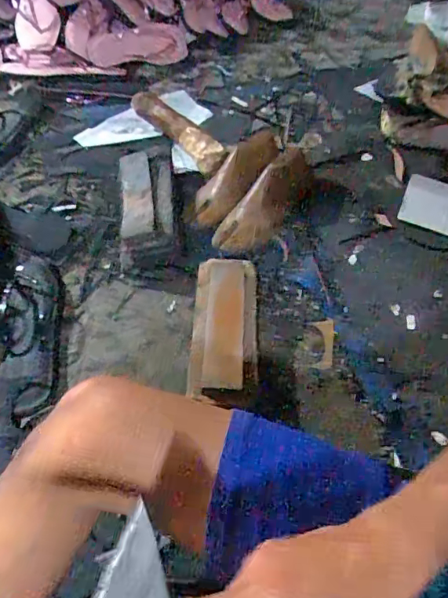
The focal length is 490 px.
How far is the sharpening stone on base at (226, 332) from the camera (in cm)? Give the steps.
Opposite edges: (235, 259), (220, 405)
Real size ~ 21.3 cm
Size in the image = sqrt((235 - 220)**2 + (405 - 259)**2) = 147 px
Depth = focal length * real size / size in the image = 490 * 21.3 / 147 = 71.0 cm
